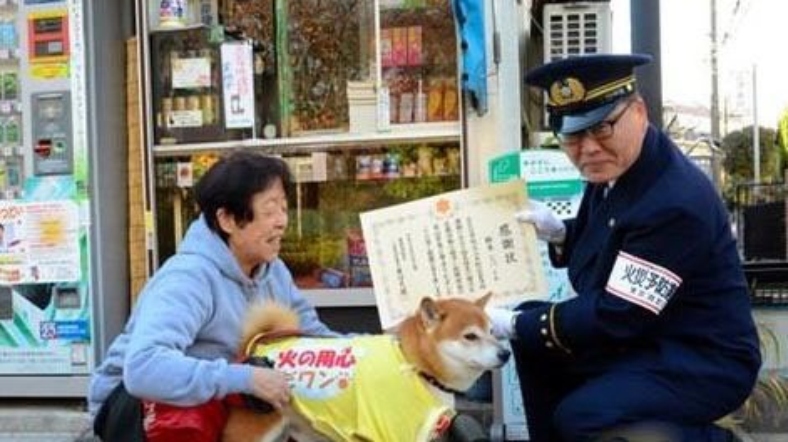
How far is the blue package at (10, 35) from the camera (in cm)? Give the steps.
Edges: (8, 21), (9, 48)
Real size ≈ 16.1 cm
Size in pixels = √((9 − 8)² + (48 − 21)²) = 27 px
Focal length ≈ 1010 px
Depth = focal length × real size ÷ size in pixels = 1010 × 16.1 ÷ 27 = 602.3 cm
